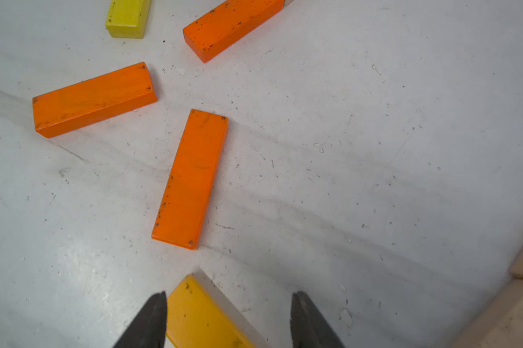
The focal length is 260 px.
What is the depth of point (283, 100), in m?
0.207
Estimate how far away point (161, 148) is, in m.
0.197
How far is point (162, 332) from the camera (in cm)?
9.1
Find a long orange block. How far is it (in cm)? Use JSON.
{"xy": [88, 102], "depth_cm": 19.5}
